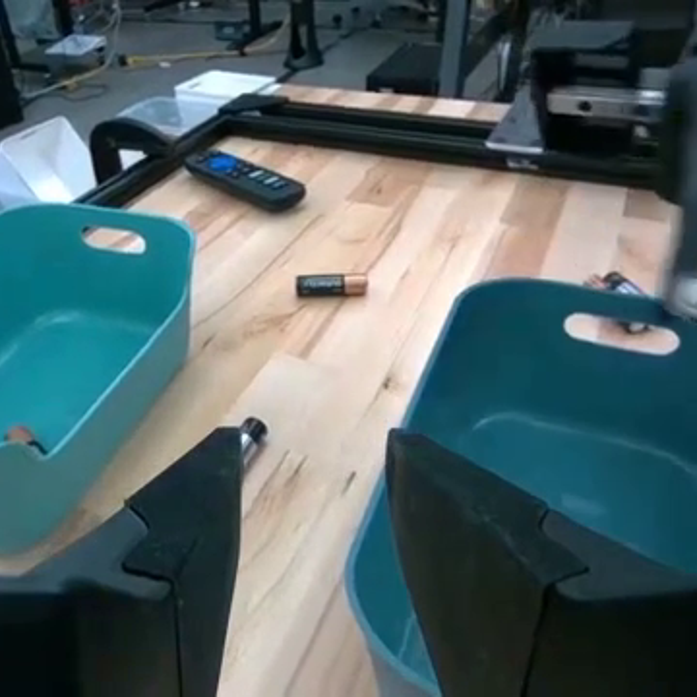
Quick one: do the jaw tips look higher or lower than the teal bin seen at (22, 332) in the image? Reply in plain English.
The jaw tips are lower in the image.
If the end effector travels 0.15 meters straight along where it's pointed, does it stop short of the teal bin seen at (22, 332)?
Yes.
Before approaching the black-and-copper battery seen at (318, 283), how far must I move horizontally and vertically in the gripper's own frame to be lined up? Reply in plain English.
The alignment correction needed for the black-and-copper battery seen at (318, 283) in gripper coordinates is 0.031 meters right and 0.047 meters down.
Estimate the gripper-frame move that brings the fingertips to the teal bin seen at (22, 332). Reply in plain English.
The fingertips will meet the teal bin seen at (22, 332) after a gripper-frame move of 0.168 meters left, 0.073 meters down and 0.300 meters forward.
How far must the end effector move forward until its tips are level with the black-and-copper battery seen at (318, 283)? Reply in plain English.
Approximately 0.330 meters.
